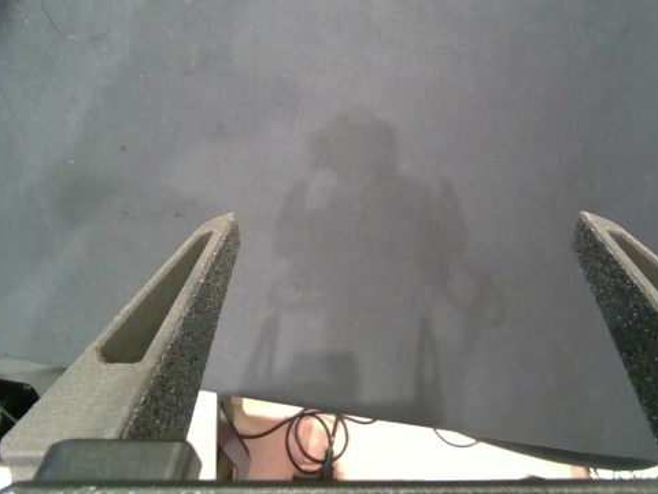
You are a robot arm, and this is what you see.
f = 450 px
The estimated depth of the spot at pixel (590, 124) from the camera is 32.9 cm.
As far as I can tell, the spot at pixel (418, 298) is 30.1 cm from the camera.
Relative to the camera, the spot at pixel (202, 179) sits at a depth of 30.9 cm.
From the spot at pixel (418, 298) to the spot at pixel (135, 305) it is 23.3 cm.
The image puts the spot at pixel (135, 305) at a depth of 9.2 cm.
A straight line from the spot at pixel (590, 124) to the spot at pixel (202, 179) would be 29.3 cm long.
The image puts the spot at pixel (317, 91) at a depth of 32.4 cm.
